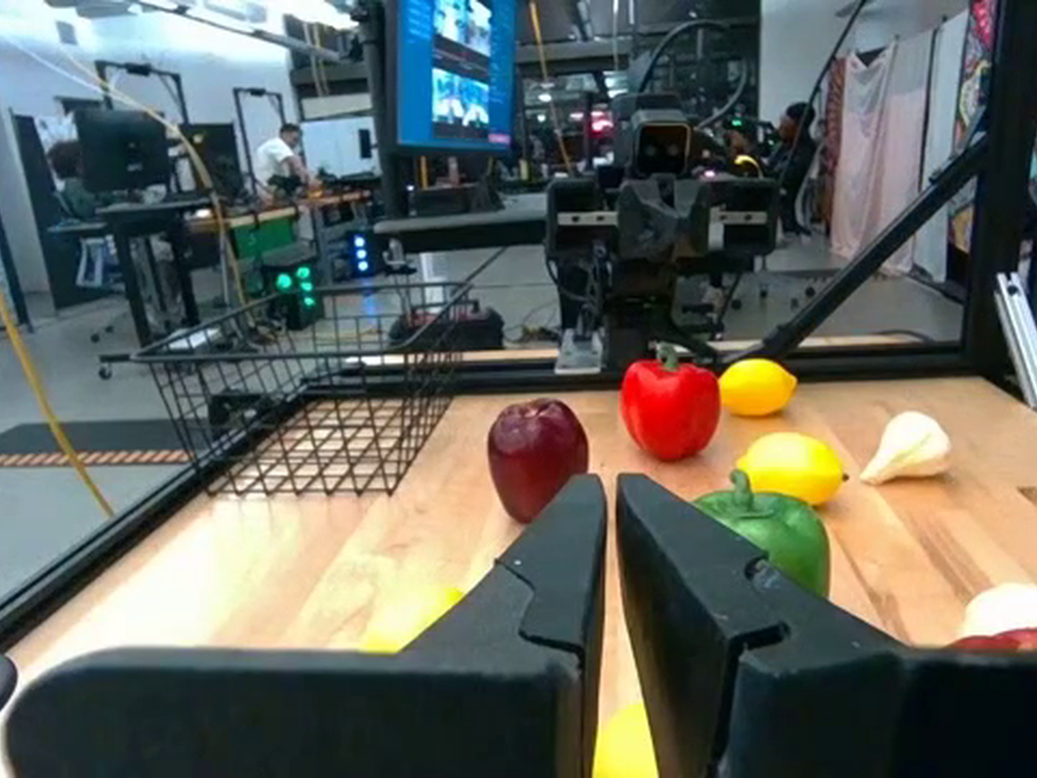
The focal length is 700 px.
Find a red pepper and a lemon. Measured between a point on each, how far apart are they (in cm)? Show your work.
Red pepper: at (672, 411), depth ≈ 54.7 cm
Lemon: at (791, 465), depth ≈ 47.2 cm
Difference across the image ≈ 7.6 cm
Depth difference = 54.7 - 47.2 = 7.5 cm
Straight-line distance = √(difference across the image² + depth difference²) = √(7.6² + 7.5²) = 10.7 cm
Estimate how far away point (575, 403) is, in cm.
72.4
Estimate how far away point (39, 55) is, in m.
5.005
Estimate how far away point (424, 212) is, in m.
1.431
